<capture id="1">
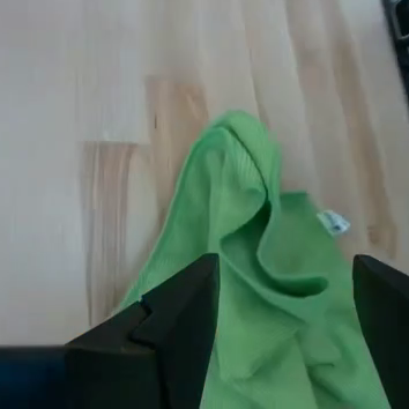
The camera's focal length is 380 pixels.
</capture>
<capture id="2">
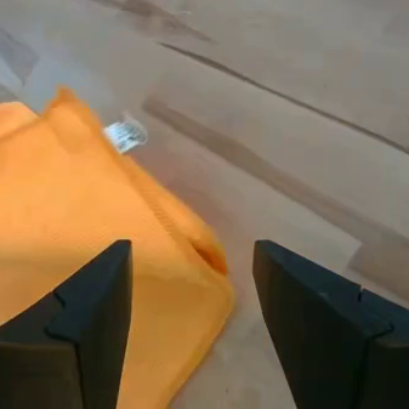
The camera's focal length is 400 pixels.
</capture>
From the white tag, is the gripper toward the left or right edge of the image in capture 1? left
